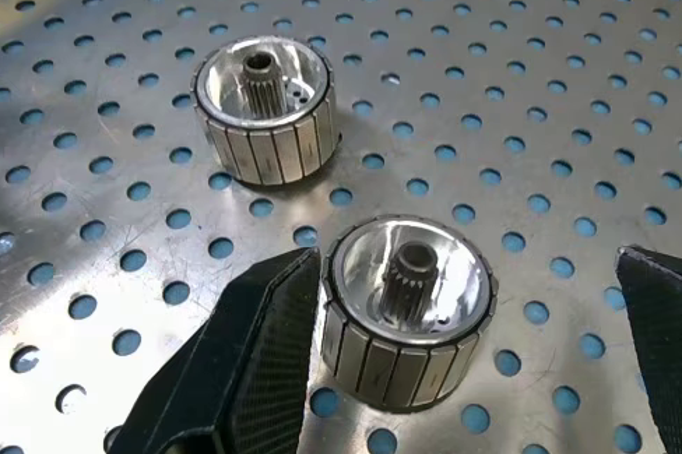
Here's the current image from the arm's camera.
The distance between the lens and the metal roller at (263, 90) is 5 in.
